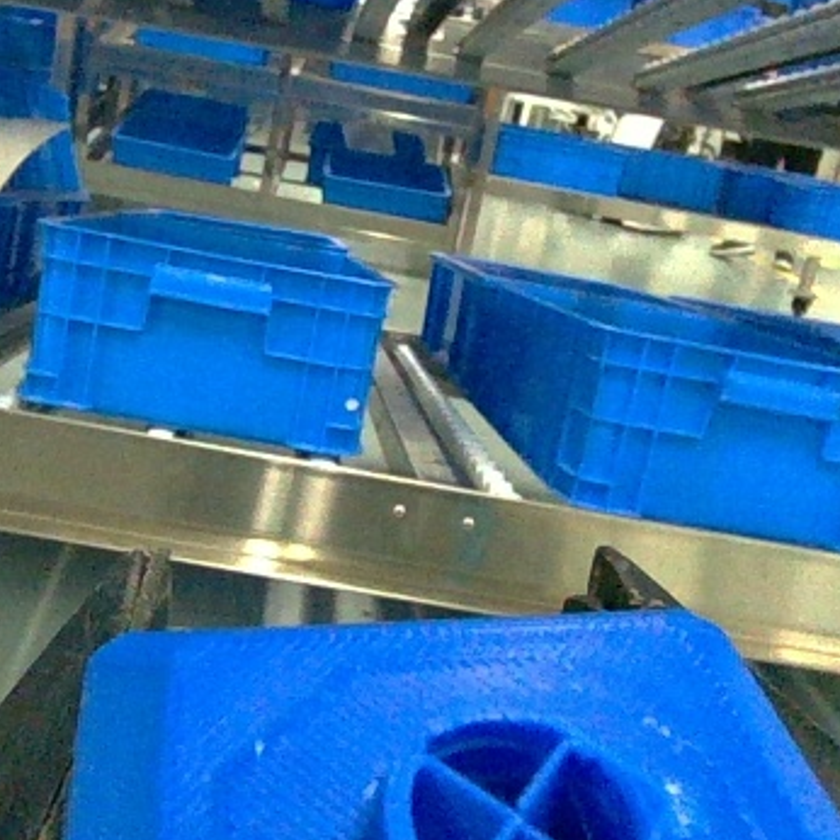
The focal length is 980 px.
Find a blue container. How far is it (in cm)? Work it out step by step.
Location: (200, 324)
Endpoints: (39, 295), (372, 355)
Apparent size = sqrt((372 - 39)^2 + (355 - 295)^2) = 338 px
Physical size: about 28.9 cm
Distance = focal length * physical size / apparent size = 980 * 28.9 / 338 = 83.8 cm
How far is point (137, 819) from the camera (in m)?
0.06
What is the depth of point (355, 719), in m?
0.06
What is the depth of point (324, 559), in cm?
76.5
